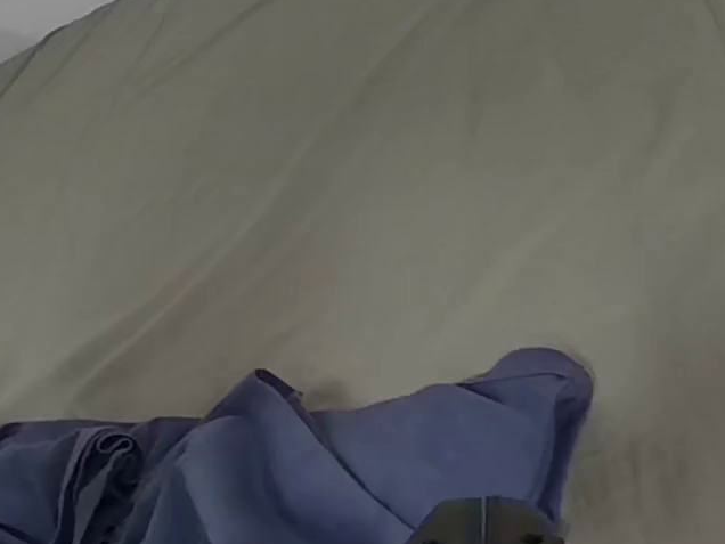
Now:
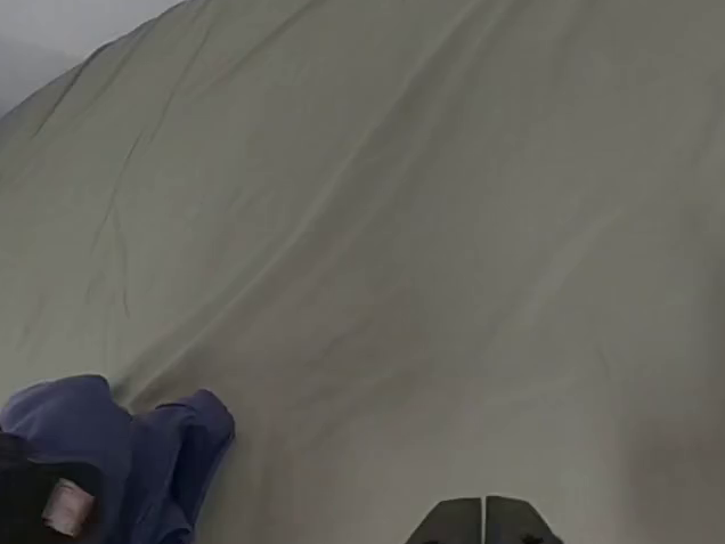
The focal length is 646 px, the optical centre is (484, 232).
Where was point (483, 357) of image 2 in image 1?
[425, 356]
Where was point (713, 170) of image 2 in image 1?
[656, 180]
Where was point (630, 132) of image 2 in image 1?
[577, 140]
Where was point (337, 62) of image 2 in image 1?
[291, 57]
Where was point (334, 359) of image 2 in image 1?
[277, 354]
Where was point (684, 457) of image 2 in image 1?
[619, 459]
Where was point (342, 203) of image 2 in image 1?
[290, 199]
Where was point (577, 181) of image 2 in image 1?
[522, 186]
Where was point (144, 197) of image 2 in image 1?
[92, 185]
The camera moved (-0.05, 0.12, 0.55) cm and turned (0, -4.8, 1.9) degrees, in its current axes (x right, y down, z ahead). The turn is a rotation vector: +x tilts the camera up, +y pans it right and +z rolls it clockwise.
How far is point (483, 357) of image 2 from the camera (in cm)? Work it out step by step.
Match in image 1: (425, 356)
Lens distortion: small
Corrected for the turn = (425, 356) rotated by (0, 4.8, -1.9) degrees = (483, 357)
Disparity in x = 483 - 483 = 0 px, too small to triangulate
Estimated depth ≈ 30.5 cm
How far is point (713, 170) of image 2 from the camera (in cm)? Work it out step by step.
Match in image 1: (656, 180)
Lens distortion: too large to triangulate
Estimated depth ≈ 32.3 cm
